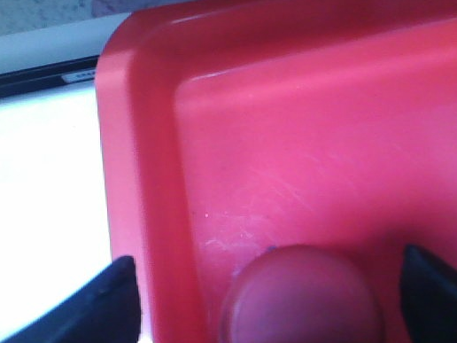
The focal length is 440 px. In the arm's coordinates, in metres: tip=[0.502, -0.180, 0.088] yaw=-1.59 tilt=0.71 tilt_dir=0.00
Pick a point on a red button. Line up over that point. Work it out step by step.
Red button: at (301, 317)
Going straight down, the gripper lands at: (277, 285)
Error right in the picture: about 0.005 m
Error up in the picture: about -0.009 m
Picture right, in the arm's axes = (cos(yaw), sin(yaw)) = (cos(-1.59), sin(-1.59)) = (-0.019, -1.000)
Picture up, in the arm's axes = (-sin(yaw), cos(yaw)) = (1.000, -0.019)
Move = error right * picture right + error up * picture up = 0.005 * (-0.019, -1.000) + (-0.009) * (1.000, -0.019) = (-0.009, -0.005) m
Goal = tip + move = (0.502, -0.180) + (-0.009, -0.005) = (0.493, -0.185) m
Length of the move = sqrt((-0.009)^2 + (-0.005)^2) = 0.010 m
Already lined up (within 0.02 m)? 0.010 < 0.02, so yes
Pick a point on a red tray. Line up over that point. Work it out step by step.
Red tray: at (357, 132)
Going straight down, the gripper lands at: (277, 285)
Error right in the picture: about 0.036 m
Error up in the picture: about 0.068 m
Picture right, in the arm's axes = (cos(yaw), sin(yaw)) = (cos(-1.59), sin(-1.59)) = (-0.019, -1.000)
Picture up, in the arm's axes = (-sin(yaw), cos(yaw)) = (1.000, -0.019)
Move = error right * picture right + error up * picture up = 0.036 * (-0.019, -1.000) + 0.068 * (1.000, -0.019) = (0.067, -0.037) m
Goal = tip + move = (0.502, -0.180) + (0.067, -0.037) = (0.569, -0.217) m
Length of the move = sqrt(0.067^2 + (-0.037)^2) = 0.077 m
Already lined up (within 0.02 m)? 0.077 >= 0.02, so no
